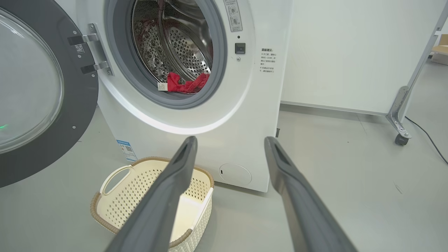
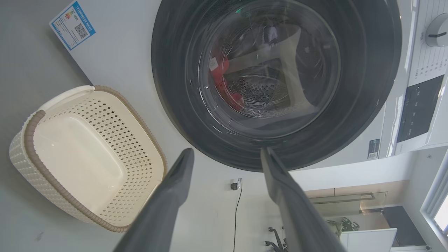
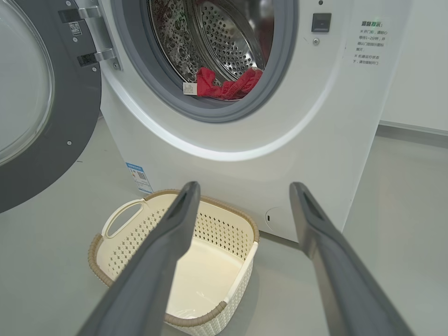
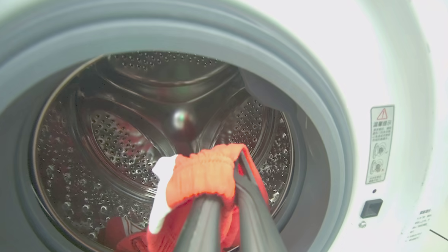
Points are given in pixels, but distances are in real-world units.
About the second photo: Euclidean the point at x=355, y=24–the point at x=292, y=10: 10 centimetres
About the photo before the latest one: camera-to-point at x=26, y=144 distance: 36 centimetres
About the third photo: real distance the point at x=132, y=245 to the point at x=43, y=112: 29 centimetres
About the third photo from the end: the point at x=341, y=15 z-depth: 26 centimetres
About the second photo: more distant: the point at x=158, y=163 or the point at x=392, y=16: the point at x=158, y=163
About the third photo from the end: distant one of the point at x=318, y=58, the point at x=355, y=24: the point at x=318, y=58
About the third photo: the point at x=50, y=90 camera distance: 38 centimetres
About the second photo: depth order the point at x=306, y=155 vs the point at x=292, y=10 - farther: the point at x=306, y=155
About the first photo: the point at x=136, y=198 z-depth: 52 centimetres
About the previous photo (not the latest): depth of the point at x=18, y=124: 35 centimetres
